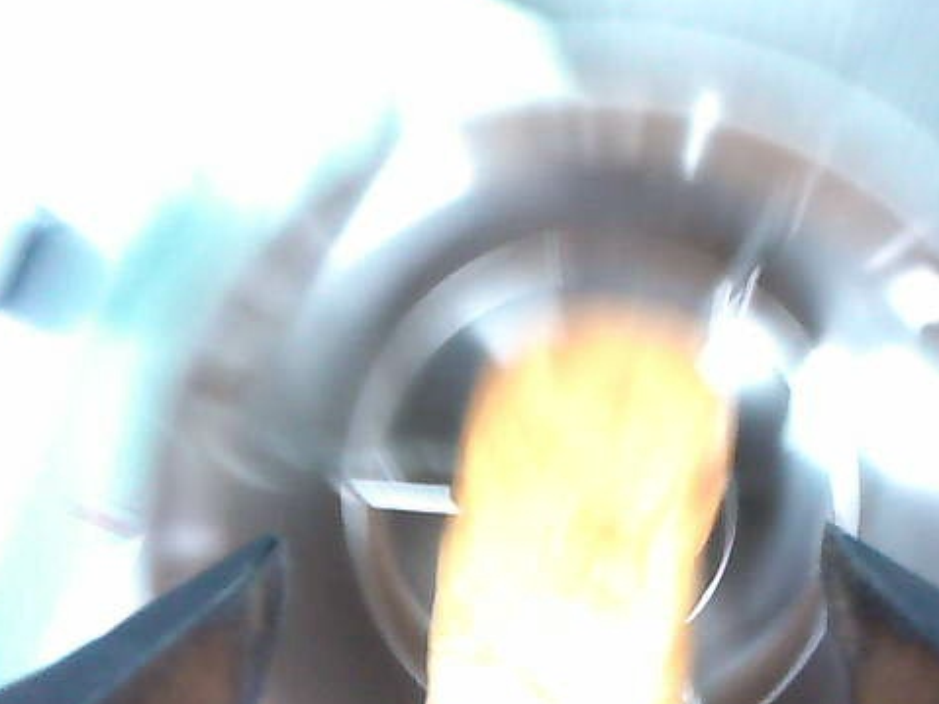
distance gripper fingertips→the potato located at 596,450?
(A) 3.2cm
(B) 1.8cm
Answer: A
